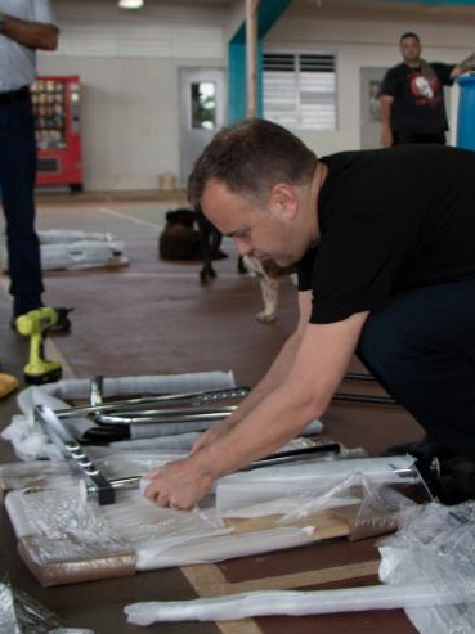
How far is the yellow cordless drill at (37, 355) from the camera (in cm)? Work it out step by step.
Opposite edges: (34, 310), (47, 383)
Actual span ≈ 28.2 cm
Apparent span = √((47 - 34)² + (383 - 310)²) = 74 px
Focal length ≈ 960 px
Distance from the camera = focal length × actual span / apparent span = 960 × 28.2 / 74 = 365.8 cm
